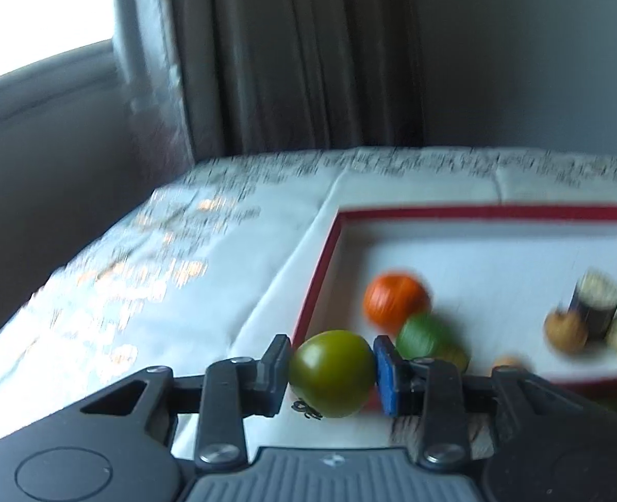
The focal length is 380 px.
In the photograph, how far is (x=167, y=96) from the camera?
641mm

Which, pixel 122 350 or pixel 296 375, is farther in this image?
pixel 122 350

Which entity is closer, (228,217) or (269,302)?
(269,302)

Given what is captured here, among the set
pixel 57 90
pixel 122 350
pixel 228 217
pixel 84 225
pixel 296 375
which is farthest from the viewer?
pixel 84 225

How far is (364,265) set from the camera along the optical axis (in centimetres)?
31.6

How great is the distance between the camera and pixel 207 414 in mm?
76

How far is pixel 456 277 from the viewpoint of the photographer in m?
0.282

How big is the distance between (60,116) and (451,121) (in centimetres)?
112.1

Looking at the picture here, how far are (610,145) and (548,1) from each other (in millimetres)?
450

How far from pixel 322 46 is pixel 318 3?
4.25 inches

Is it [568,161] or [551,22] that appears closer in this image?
[568,161]

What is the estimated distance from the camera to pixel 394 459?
0.059 m

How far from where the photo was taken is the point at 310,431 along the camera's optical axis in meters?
0.195

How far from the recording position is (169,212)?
496 mm

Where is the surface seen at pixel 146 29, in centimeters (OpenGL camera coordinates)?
(-31.0, 41.1, -58.8)

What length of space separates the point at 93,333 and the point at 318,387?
0.254 m

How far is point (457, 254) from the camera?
307mm

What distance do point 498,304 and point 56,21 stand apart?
902 mm

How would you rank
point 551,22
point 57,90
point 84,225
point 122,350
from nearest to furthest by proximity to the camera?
point 122,350, point 57,90, point 84,225, point 551,22

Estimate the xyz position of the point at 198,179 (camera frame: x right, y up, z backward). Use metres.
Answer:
(-0.181, 0.116, -0.604)

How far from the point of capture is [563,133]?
0.913m

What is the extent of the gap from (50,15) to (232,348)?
79.9 cm

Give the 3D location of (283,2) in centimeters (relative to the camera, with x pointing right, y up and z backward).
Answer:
(-6.3, 53.2, -70.2)
